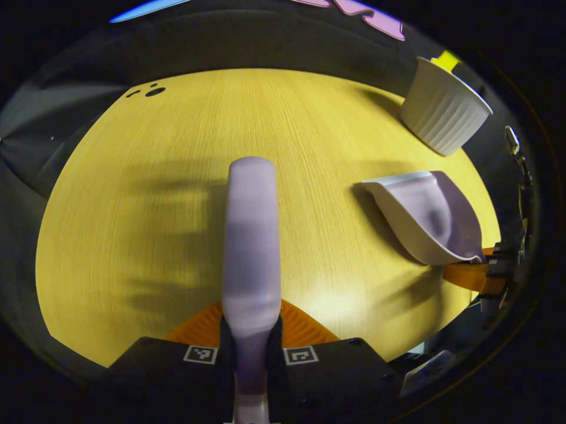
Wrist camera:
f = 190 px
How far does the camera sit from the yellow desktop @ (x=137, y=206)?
16.1 cm
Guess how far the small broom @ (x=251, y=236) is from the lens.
11.2 cm
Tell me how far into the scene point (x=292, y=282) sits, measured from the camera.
15.9 cm
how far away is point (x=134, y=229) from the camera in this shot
15.0 cm
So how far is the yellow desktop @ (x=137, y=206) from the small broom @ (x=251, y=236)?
14.8 cm
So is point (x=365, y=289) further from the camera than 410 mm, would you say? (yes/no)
No
